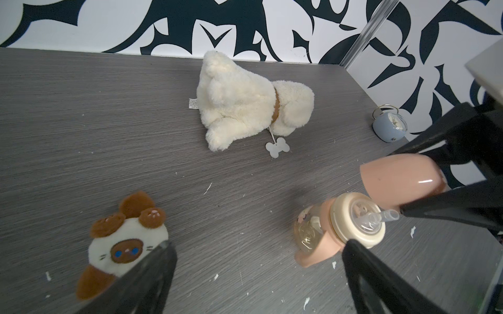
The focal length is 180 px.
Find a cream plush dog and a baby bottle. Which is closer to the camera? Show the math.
Cream plush dog: pixel (243, 102), depth ≈ 29.5 cm
Baby bottle: pixel (348, 217), depth ≈ 19.6 cm
Depths: 19.6 < 29.5
Closer to the camera: baby bottle
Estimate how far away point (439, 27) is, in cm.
54.9
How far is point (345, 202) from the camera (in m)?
0.205
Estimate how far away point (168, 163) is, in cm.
29.1
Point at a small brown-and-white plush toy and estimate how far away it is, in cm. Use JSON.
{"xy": [126, 234], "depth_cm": 19.3}
